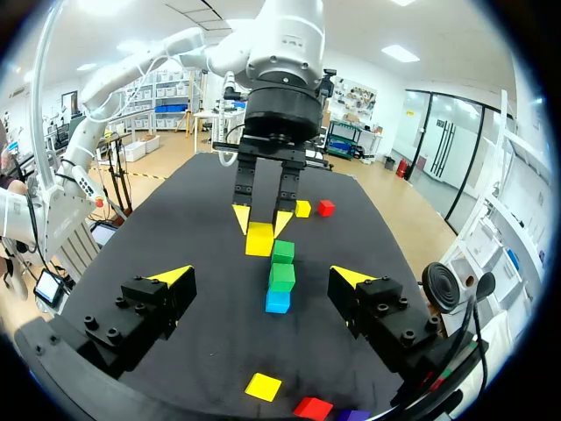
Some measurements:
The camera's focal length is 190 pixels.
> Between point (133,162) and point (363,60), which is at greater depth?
point (363,60)
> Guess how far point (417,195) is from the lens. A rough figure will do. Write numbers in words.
two hundred eighty-nine centimetres
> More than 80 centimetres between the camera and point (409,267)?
no
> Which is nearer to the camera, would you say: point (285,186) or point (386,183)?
point (285,186)
